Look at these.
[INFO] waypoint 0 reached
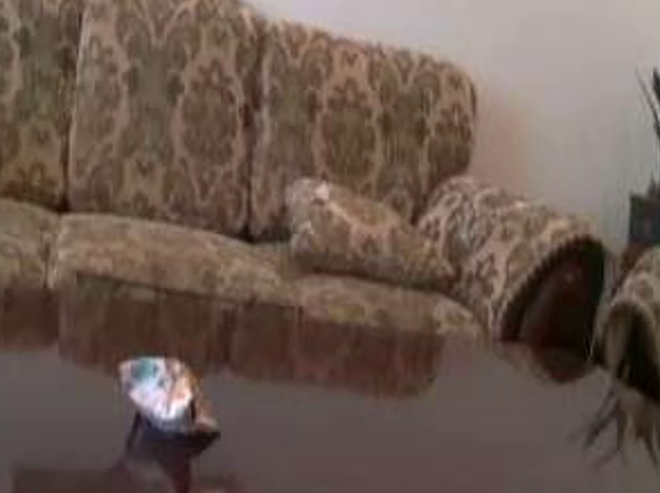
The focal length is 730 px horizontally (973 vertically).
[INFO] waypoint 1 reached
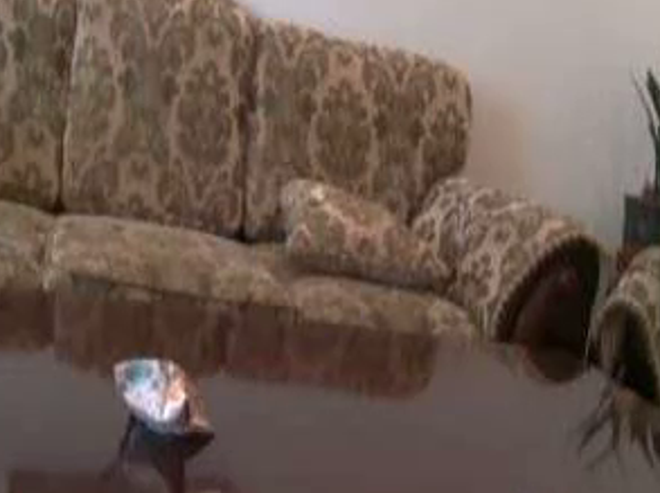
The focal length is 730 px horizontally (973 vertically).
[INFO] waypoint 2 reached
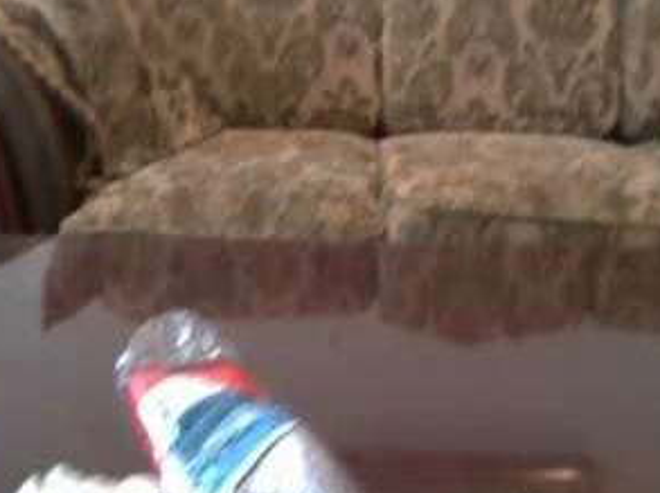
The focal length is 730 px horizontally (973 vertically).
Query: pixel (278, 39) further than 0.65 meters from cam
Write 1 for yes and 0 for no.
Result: 1
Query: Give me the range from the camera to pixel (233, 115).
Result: ~1.59 meters
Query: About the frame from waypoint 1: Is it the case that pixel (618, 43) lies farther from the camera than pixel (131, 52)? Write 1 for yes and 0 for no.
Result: 1
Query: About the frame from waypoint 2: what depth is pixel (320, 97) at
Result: ~1.60 meters
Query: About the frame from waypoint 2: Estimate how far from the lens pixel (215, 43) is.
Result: ~1.59 meters
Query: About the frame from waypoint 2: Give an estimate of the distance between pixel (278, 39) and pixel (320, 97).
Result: ~0.13 meters
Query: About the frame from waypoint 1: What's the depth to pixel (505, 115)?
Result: ~2.66 meters
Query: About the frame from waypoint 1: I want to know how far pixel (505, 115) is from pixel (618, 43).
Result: ~0.49 meters
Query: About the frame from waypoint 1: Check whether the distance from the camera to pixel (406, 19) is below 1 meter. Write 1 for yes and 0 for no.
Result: 0
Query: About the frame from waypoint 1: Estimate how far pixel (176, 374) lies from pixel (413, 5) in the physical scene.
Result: ~1.95 meters
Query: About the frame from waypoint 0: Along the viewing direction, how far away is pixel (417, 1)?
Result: ~2.52 meters
